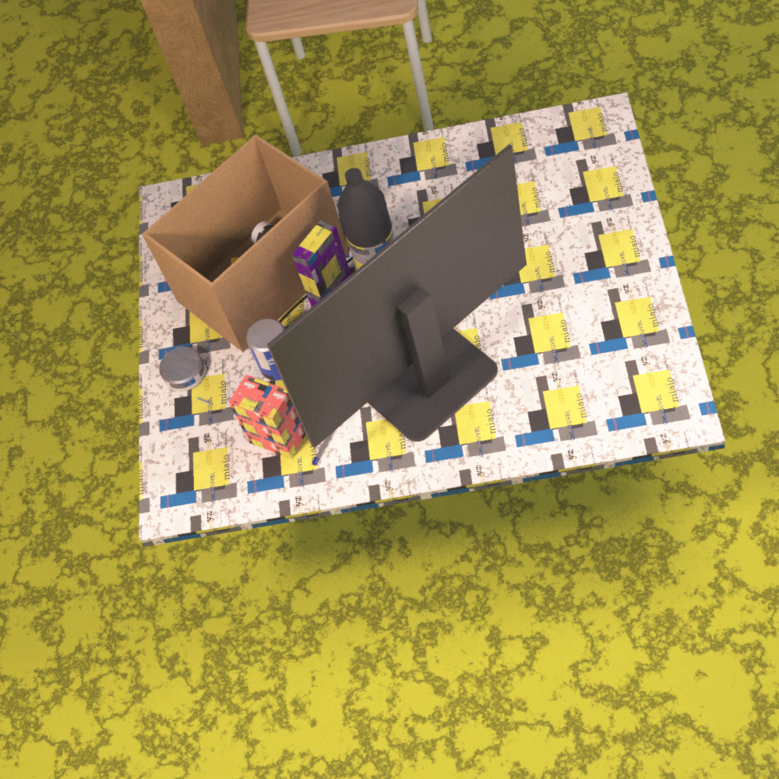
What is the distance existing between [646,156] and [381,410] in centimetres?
142.8

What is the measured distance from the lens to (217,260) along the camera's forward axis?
2.62m

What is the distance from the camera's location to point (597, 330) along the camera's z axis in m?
2.40

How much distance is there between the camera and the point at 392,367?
2.27 meters

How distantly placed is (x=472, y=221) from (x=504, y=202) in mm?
75

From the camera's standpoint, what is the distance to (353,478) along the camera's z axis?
2.33 metres

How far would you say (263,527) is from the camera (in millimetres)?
3048

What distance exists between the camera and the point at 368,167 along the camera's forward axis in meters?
2.71

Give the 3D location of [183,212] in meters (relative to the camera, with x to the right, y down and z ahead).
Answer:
(-0.392, -0.337, 2.463)

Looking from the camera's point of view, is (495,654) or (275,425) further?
(495,654)

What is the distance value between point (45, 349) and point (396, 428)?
1.43 m

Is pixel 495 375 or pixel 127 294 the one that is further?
pixel 127 294

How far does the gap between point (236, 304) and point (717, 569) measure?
120.8 centimetres

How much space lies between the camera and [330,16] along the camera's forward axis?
3.25 meters

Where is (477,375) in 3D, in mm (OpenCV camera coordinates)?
(161, -25, 2385)

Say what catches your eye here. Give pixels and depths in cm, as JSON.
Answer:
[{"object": "can", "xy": [182, 368], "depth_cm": 247.2}, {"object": "monitor", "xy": [409, 316], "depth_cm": 215.8}]

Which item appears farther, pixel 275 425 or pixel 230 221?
pixel 230 221

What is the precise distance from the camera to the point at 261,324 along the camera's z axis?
240.2 centimetres
